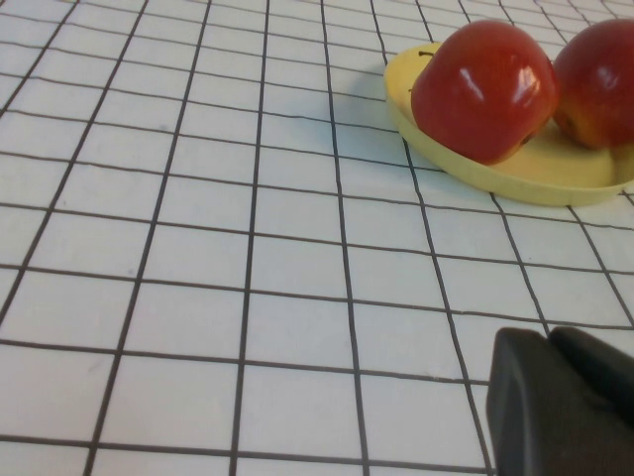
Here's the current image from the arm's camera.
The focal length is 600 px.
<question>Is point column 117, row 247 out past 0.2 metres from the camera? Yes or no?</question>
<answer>Yes</answer>
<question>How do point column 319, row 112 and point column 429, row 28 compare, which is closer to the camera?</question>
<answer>Point column 319, row 112</answer>
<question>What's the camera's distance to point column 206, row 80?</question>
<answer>Approx. 0.406 metres</answer>
